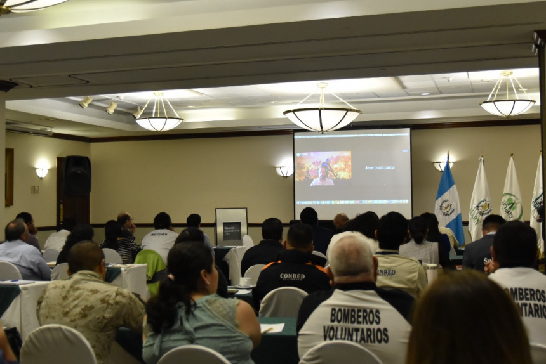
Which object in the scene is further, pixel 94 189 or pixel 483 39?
pixel 94 189

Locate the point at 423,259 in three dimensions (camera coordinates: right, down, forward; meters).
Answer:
(1.47, 0.76, 6.09)

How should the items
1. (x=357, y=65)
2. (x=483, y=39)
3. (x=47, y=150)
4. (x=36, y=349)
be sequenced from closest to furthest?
1. (x=36, y=349)
2. (x=483, y=39)
3. (x=357, y=65)
4. (x=47, y=150)

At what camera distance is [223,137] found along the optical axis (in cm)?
1509

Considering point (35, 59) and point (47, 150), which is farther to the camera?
point (47, 150)

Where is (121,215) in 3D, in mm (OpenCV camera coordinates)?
(-2094, 459, 8909)

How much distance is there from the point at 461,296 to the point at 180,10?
5.78m

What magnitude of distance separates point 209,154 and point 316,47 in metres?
8.54

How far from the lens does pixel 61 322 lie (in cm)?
322

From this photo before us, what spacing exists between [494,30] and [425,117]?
6378 millimetres

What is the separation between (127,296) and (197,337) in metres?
0.74

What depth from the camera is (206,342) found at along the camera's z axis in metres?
2.65

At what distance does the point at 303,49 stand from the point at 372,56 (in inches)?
36.3

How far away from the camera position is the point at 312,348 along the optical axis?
2447 mm

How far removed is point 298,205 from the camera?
1395 centimetres

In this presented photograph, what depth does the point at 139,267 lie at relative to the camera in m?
5.70

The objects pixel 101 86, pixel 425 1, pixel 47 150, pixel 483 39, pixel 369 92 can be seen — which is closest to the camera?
pixel 425 1

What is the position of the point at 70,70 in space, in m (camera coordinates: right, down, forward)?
(-2.55, -1.41, 8.09)

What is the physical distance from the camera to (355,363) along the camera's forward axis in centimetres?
237

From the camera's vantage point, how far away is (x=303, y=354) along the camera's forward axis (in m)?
2.80

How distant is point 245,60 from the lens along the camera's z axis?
763cm

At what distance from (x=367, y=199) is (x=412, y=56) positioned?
6.23 metres

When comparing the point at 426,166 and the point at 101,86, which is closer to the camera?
the point at 101,86
